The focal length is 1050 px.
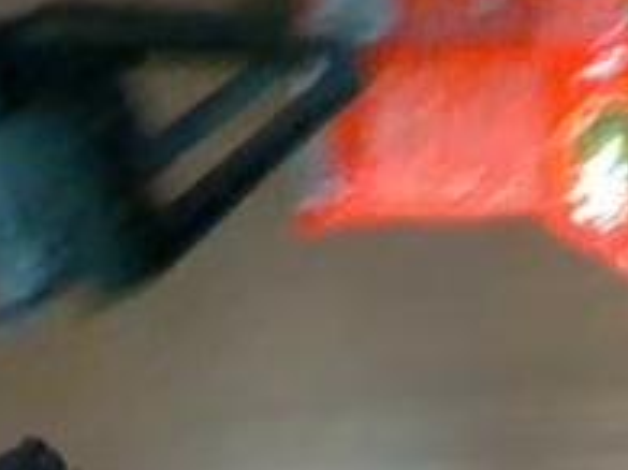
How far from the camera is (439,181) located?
1.009ft

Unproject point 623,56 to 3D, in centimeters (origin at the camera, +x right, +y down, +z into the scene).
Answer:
(8.0, -4.6, 26.0)

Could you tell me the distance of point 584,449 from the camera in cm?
32.5

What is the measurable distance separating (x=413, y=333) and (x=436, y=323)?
0.011 m

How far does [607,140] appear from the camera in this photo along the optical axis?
26.8cm

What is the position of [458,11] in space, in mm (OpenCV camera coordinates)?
(41, -63, 293)

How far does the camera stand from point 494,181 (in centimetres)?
29.6

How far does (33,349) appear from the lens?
1.683ft

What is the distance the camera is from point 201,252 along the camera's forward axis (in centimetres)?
42.9

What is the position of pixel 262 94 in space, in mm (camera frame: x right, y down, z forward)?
(-16, -49, 378)

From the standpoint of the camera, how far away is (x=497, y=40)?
0.937ft

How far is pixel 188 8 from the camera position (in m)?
0.411

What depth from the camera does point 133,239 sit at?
0.260 meters
